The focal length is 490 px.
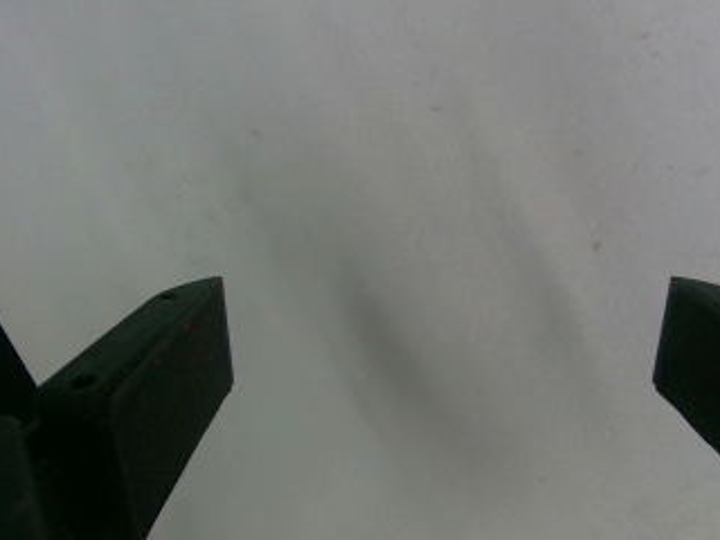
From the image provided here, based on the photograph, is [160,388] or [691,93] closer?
[160,388]

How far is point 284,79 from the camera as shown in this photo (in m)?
0.138

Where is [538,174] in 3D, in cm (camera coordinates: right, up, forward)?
(5.0, 2.7, 13.4)

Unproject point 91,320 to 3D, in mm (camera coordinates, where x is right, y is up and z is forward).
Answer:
(-80, -15, 153)

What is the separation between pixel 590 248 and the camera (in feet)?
0.440

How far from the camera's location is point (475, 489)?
14.5cm

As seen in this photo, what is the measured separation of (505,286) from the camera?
138 mm

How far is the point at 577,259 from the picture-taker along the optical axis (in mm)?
135

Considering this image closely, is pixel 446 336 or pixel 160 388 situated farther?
pixel 446 336

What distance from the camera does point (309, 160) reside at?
0.140 m

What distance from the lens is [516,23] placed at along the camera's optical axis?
130 mm

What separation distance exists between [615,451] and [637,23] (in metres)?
0.121

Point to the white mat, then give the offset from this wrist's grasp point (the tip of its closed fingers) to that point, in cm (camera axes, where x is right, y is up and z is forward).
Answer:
[428, 136], offset (0.2, 4.4, 2.5)

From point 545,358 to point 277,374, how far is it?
7.9 cm

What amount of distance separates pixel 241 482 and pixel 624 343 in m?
0.122

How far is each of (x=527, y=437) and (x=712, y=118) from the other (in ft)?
0.342

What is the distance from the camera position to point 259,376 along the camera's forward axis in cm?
14.9
